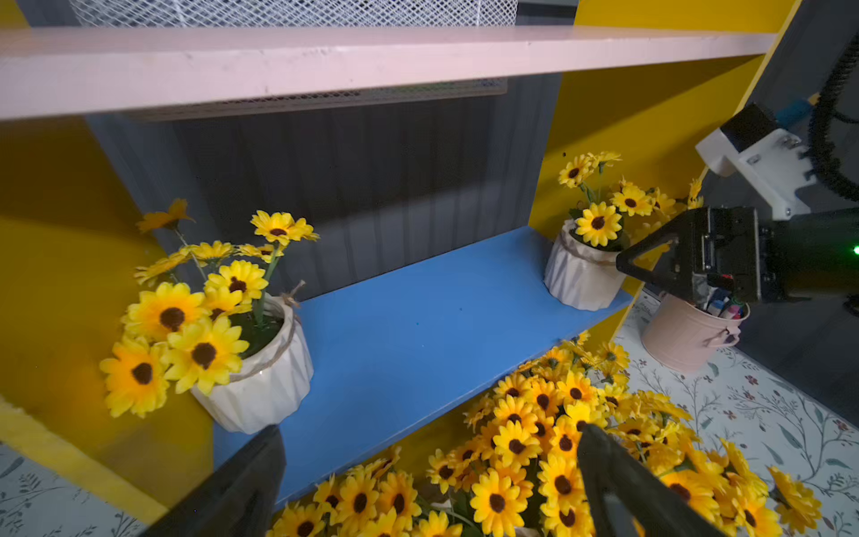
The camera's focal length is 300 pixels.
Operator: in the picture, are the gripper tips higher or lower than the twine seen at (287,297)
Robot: lower
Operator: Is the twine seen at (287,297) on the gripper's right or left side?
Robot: left
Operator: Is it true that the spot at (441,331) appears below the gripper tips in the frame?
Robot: no
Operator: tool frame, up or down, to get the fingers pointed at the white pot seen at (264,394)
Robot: down
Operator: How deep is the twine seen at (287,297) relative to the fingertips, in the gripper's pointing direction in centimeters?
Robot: 16.1 cm
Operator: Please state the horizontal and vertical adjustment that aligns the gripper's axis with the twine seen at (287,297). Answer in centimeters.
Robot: left: 12.3 cm, down: 5.2 cm
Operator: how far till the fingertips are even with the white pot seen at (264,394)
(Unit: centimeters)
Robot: 11.1 cm
